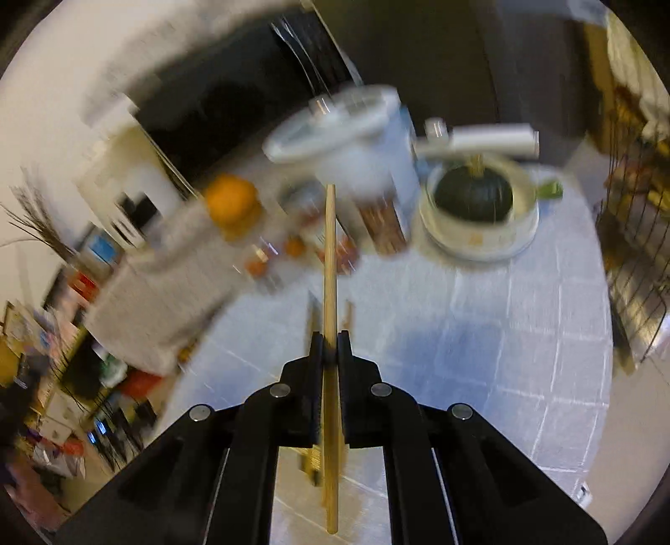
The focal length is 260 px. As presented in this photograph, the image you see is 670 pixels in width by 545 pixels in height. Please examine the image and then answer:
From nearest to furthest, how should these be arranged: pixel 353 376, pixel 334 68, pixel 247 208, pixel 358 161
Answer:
pixel 353 376
pixel 358 161
pixel 247 208
pixel 334 68

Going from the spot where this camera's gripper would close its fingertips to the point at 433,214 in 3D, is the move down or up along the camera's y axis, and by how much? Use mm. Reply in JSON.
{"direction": "up", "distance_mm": 116}

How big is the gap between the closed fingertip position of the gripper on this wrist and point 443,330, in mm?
191

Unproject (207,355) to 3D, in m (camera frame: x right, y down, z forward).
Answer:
(-0.221, 0.140, 0.413)

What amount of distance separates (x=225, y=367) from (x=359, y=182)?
0.346m

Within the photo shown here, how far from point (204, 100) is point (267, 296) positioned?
40.8 cm

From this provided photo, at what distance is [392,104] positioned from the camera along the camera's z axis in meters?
0.287

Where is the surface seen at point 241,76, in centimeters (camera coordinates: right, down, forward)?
(-17.7, -39.9, 37.4)

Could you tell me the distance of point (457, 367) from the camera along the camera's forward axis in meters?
0.238

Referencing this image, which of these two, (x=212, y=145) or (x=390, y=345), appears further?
(x=212, y=145)

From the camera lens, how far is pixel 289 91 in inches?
17.12

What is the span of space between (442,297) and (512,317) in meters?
0.092

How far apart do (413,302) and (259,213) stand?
0.248m

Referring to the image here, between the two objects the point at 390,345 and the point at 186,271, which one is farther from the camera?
the point at 186,271

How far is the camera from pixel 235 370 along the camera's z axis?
1.202ft

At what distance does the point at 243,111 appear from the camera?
425 millimetres

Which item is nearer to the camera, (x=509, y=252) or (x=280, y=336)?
(x=509, y=252)

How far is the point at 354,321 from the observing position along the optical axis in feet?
1.083

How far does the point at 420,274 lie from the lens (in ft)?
1.075

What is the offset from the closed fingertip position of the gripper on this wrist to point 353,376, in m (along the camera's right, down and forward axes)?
(0.007, -0.002, -0.043)

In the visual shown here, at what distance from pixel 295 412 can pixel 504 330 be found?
0.850 ft

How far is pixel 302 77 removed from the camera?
425 millimetres

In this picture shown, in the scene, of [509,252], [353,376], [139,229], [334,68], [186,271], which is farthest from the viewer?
[186,271]

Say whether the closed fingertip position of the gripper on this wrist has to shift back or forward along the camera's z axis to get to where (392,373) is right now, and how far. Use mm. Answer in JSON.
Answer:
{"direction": "forward", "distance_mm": 139}

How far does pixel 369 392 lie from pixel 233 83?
1.825ft

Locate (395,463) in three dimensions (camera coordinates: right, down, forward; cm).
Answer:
(1.6, 4.5, 4.9)

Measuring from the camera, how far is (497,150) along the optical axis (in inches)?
10.90
